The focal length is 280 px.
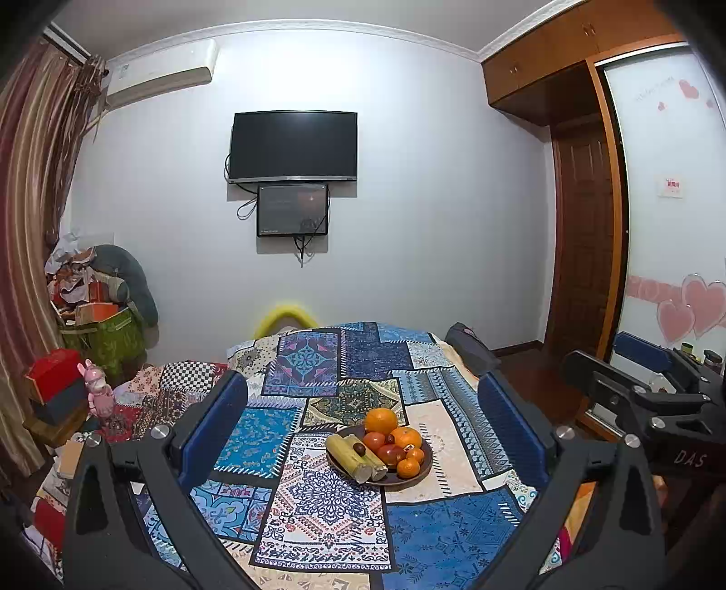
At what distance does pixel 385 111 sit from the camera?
59.51 inches

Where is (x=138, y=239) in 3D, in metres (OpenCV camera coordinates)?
(-1.407, -0.331, 1.294)

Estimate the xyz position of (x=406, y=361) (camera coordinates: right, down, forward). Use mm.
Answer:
(125, 203, 801)

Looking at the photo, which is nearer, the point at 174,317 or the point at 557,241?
the point at 174,317

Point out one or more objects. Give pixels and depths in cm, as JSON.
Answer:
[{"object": "brown plate", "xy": [410, 478], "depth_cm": 37.7}, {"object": "patchwork cloth", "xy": [326, 509], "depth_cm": 31.2}]

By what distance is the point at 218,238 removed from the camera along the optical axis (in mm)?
1441

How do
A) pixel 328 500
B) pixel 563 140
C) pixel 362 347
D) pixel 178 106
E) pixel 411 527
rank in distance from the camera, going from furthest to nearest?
1. pixel 563 140
2. pixel 178 106
3. pixel 362 347
4. pixel 328 500
5. pixel 411 527

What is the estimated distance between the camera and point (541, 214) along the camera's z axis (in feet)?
6.41

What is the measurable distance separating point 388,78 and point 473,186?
960 mm

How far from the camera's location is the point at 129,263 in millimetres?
1191

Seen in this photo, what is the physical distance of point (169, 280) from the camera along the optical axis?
1398 mm

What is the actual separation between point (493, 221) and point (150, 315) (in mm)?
2389

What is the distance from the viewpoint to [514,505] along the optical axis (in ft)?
0.96

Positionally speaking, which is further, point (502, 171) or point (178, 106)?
point (502, 171)

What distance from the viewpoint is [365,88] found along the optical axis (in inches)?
57.00

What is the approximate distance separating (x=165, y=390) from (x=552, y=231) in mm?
2791

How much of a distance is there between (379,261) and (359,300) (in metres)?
0.27

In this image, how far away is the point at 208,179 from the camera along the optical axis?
4.446 feet
